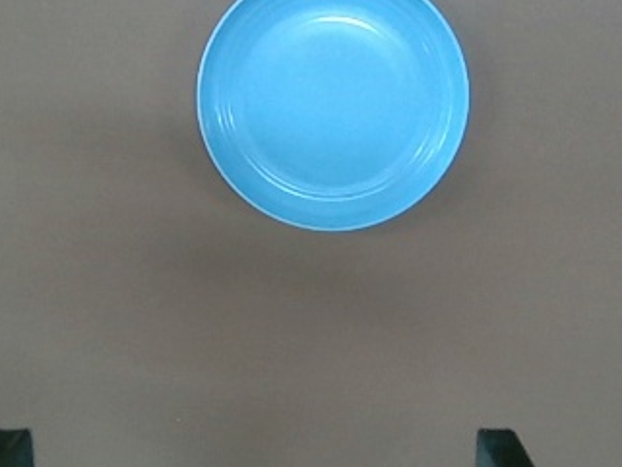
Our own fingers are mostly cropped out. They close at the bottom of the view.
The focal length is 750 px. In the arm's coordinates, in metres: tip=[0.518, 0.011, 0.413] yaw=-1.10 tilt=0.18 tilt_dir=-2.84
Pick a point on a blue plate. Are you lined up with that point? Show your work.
Blue plate: at (336, 95)
Where the gripper would land: (306, 98)
Gap right in the image ≈ 0.022 m
Gap up in the image ≈ 0.002 m
Image right, in the arm's axes = (cos(yaw), sin(yaw)) = (cos(-1.10), sin(-1.10)) = (0.454, -0.891)
Image up, in the arm's axes = (-sin(yaw), cos(yaw)) = (0.891, 0.454)
Move = gap right · image right + gap up · image up = 0.022 · (0.454, -0.891) + 0.002 · (0.891, 0.454) = (0.012, -0.019) m
Target = tip + move = (0.518, 0.011) + (0.012, -0.019) = (0.530, -0.008) m
Distance to move = √(0.012² + (-0.019)²) = 0.022 m
Lined up (within 0.02 m)? 0.022 ≥ 0.02, so no
